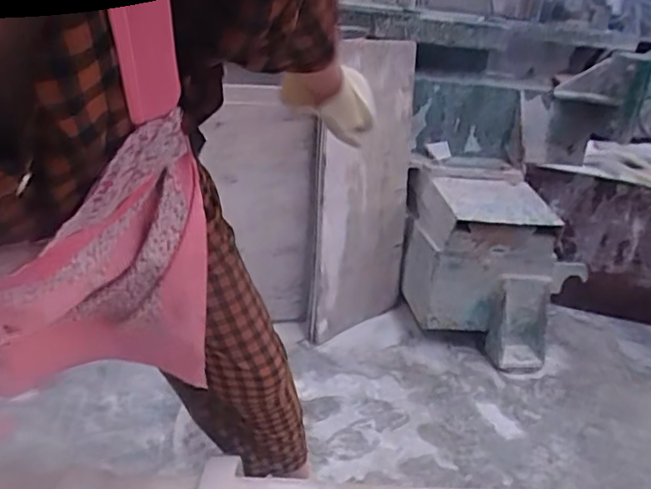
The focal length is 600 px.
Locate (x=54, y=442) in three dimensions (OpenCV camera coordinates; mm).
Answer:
(-498, 364, 1098)

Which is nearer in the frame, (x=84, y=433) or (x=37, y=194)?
(x=37, y=194)

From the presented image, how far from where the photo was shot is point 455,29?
1.450 meters

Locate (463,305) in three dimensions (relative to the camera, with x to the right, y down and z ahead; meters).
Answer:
(0.331, 0.147, 1.437)

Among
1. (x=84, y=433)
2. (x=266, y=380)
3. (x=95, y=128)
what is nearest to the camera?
(x=95, y=128)

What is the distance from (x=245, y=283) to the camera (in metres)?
0.662

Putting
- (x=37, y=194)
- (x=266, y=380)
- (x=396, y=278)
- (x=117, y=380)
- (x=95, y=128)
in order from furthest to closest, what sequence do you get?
(x=396, y=278)
(x=117, y=380)
(x=266, y=380)
(x=37, y=194)
(x=95, y=128)

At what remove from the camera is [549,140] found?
5.129 feet

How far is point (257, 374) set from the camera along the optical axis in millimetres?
681

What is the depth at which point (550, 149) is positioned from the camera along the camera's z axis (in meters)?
1.645

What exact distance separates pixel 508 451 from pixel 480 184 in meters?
0.631

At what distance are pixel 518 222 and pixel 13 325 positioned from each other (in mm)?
1094

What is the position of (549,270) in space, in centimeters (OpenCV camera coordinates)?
(53.3, 6.2, 142.0)

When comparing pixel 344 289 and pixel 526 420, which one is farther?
pixel 344 289

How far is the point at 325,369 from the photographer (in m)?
1.375

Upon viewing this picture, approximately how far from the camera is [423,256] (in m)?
1.475

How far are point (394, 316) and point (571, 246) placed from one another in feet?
1.845

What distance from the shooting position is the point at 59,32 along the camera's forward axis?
0.213m

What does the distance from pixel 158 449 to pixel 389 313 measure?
2.385ft

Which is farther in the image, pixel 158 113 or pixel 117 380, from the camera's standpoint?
pixel 117 380

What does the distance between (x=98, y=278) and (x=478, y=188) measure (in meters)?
1.105

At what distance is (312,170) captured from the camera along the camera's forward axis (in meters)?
1.326

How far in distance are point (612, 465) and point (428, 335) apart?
51.2cm
